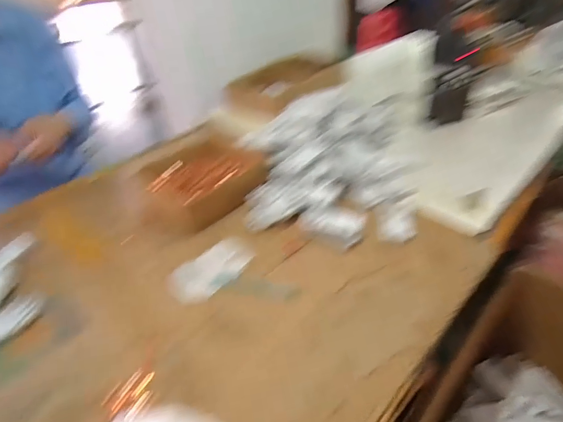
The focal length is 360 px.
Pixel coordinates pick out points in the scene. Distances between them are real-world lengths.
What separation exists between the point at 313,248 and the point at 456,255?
0.21 metres

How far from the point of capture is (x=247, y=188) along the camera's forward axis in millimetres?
679

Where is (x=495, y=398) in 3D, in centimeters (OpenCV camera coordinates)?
(38.9, 33.9, 65.6)

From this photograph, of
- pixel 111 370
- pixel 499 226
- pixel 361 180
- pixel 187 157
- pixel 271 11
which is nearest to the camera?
pixel 111 370

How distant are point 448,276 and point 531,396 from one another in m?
0.35

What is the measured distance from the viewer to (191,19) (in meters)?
1.19

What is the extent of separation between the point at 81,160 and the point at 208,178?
522mm

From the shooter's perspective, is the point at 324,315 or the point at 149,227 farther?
the point at 149,227

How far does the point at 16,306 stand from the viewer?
0.50 m

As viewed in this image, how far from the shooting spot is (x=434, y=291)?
50.8 centimetres

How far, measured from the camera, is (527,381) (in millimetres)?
682

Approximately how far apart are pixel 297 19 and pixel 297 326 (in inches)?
43.52

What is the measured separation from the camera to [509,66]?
3.917 ft

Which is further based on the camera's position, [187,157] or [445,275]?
[187,157]

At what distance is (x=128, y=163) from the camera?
33.00 inches

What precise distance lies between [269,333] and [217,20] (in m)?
1.08

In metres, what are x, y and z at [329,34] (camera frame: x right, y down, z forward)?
(0.173, -0.632, 1.297)

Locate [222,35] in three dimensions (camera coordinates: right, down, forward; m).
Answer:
(-0.200, -0.591, 1.217)

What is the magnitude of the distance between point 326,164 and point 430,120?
352 millimetres

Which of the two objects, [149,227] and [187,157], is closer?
[149,227]

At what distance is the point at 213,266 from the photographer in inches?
21.91

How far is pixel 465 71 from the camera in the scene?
833 mm

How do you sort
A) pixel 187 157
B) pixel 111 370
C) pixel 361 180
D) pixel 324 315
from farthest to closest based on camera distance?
pixel 187 157 > pixel 361 180 > pixel 324 315 > pixel 111 370
